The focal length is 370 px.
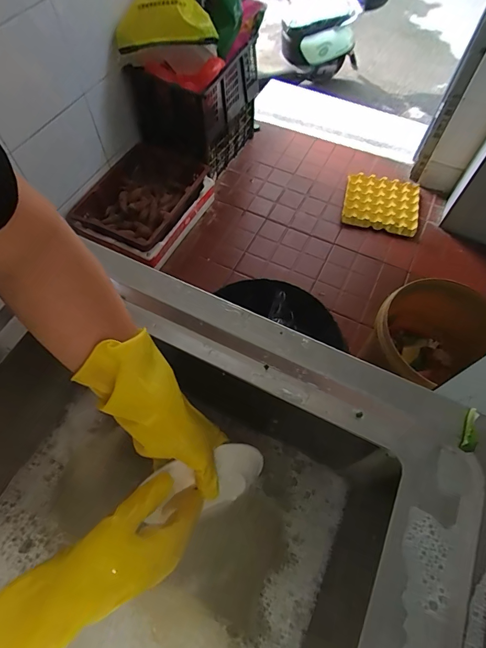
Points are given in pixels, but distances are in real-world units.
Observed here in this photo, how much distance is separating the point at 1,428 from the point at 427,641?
513 mm

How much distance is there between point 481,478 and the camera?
343 millimetres

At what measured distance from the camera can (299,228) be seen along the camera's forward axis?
149.7 cm

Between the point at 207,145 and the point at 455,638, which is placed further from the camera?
the point at 207,145

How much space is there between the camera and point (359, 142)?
183.6 centimetres

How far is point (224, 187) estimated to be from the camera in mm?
1562

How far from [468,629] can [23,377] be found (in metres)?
0.531

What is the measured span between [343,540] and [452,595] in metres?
0.180

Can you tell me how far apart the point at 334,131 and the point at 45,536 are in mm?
1963

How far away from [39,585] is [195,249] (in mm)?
1247

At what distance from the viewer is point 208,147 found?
139.3cm

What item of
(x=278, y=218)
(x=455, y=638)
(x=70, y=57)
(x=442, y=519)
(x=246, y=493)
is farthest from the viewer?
(x=278, y=218)

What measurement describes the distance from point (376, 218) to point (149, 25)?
1.019 m

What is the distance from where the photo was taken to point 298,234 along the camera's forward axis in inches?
57.87

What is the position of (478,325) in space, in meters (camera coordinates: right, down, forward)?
(0.652, 0.005, 1.018)

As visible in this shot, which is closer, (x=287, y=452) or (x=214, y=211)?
(x=287, y=452)

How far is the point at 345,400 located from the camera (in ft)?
1.230

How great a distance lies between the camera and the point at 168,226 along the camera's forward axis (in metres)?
1.332

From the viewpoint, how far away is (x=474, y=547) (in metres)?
0.318

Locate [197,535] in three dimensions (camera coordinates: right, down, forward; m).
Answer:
(-0.060, 0.277, 0.484)

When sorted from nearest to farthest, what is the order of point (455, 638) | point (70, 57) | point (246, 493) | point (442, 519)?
1. point (455, 638)
2. point (442, 519)
3. point (246, 493)
4. point (70, 57)

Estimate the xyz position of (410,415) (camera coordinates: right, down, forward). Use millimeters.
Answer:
(167, 91, 366)

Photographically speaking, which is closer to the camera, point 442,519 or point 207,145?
point 442,519
